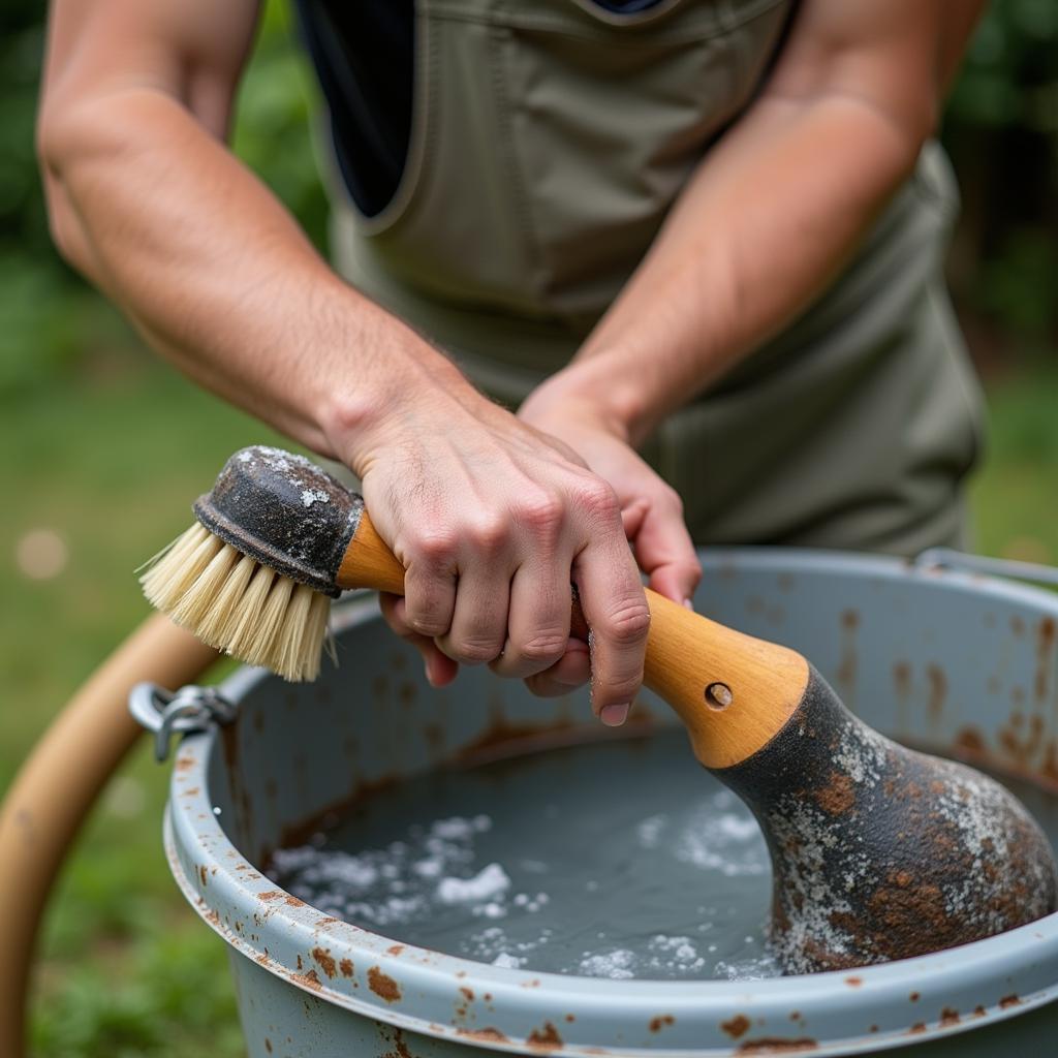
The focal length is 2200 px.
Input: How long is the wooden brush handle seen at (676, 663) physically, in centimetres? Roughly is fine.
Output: 17 cm
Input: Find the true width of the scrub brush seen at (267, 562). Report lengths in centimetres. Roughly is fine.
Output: 7 cm
